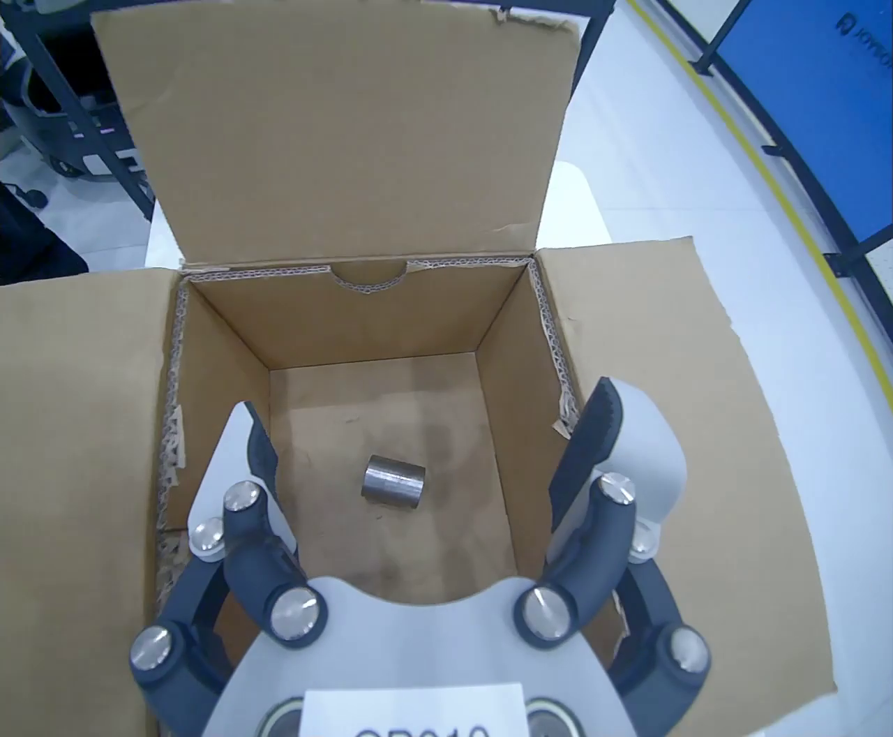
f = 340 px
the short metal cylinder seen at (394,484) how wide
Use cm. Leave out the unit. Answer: 5.1
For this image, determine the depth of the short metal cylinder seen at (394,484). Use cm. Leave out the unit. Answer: 28.7
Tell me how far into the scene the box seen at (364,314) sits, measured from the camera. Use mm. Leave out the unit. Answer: 267
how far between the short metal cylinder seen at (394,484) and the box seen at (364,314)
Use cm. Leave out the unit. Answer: 14.4
